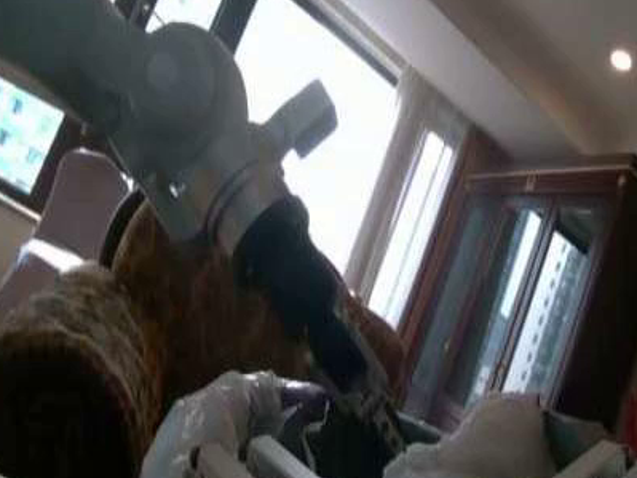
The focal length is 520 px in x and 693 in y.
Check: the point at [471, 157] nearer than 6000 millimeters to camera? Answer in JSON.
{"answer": true}
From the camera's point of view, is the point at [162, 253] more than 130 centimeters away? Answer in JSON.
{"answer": true}
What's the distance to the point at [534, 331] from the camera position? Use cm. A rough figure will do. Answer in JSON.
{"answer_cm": 273}
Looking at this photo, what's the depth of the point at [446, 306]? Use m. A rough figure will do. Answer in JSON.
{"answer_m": 3.71}
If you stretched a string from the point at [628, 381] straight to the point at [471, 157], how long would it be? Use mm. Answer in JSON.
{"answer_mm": 2081}
